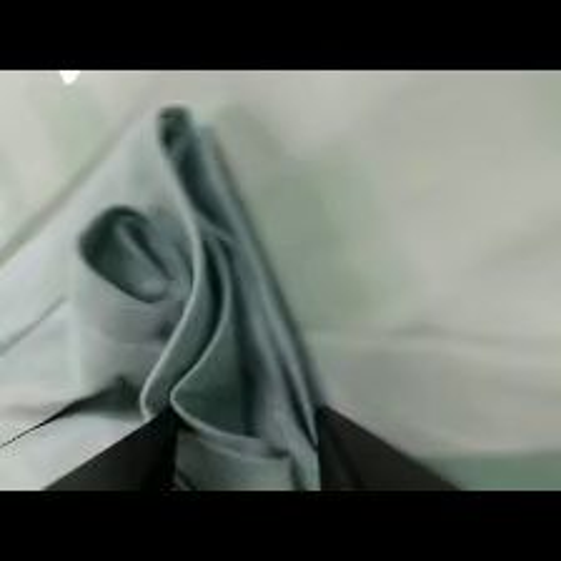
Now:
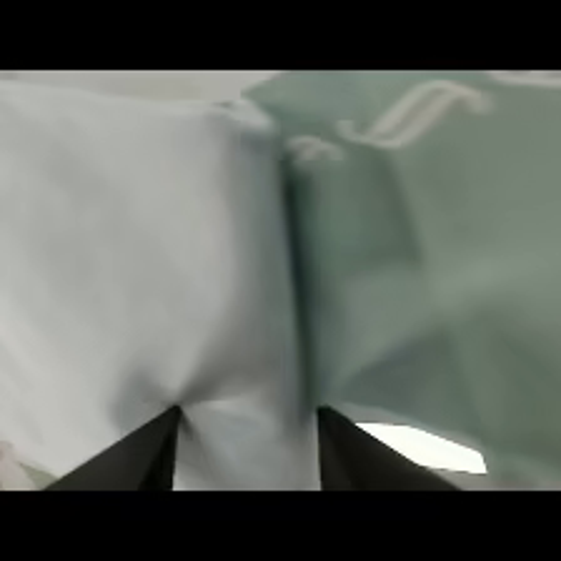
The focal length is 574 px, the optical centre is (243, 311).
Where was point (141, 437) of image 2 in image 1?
on the gripper
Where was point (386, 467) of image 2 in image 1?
on the gripper
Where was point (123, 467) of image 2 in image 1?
on the gripper
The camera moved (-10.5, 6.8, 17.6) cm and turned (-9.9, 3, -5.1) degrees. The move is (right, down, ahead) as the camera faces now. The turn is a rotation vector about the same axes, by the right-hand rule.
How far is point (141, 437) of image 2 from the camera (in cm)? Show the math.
In image 1: it moves with the camera, so can't triangulate
Depth ≈ 16.3 cm
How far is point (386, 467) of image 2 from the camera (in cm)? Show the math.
In image 1: it moves with the camera, so can't triangulate
Depth ≈ 14.4 cm
